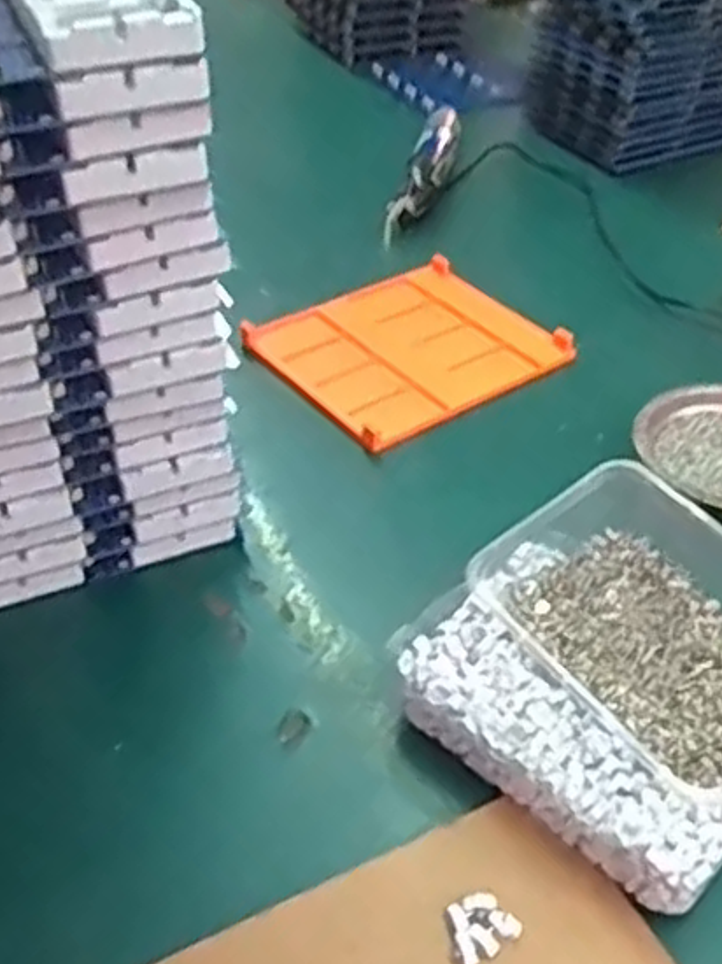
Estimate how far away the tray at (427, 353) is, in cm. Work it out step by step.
Edges: (240, 326), (575, 357)
Physical span ≈ 26.0 cm
Apparent span = √((575 - 240)² + (357 - 326)²) = 336 px
Focal length ≈ 1060 px
Depth = focal length · physical span / apparent span = 1060 · 26.0 / 336 = 82.0 cm
